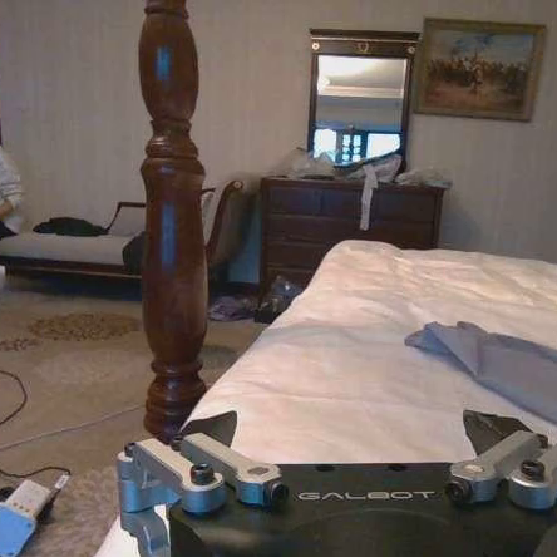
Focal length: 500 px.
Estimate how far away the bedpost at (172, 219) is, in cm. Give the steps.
Actual size ≈ 7.5 cm
Edges: (147, 220), (201, 219)
Size in pixels = sqrt((201 - 147)^2 + (220 - 219)^2) = 54 px
Distance from the camera = focal length * actual size / size in pixels = 500 * 7.5 / 54 = 69.4 cm
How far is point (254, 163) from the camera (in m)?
3.632
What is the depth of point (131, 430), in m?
1.630
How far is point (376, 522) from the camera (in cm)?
11.5
